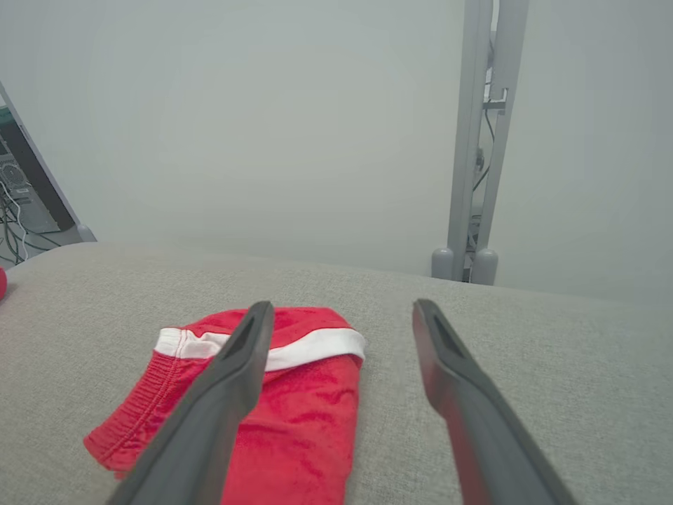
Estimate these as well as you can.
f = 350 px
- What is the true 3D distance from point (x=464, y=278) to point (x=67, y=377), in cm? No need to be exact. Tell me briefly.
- From point (x=464, y=278) to point (x=67, y=377) it is 59 cm.
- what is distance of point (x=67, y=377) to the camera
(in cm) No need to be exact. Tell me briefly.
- The distance from the camera to point (x=67, y=377) is 28 cm.
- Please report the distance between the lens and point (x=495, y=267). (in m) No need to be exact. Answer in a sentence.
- In this image, the depth of point (x=495, y=267) is roughly 0.61 m.
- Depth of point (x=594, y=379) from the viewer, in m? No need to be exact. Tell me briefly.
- Measured from the camera, point (x=594, y=379) is 0.24 m away.
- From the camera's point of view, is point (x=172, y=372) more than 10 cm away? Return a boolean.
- True
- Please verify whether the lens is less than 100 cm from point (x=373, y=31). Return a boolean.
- True
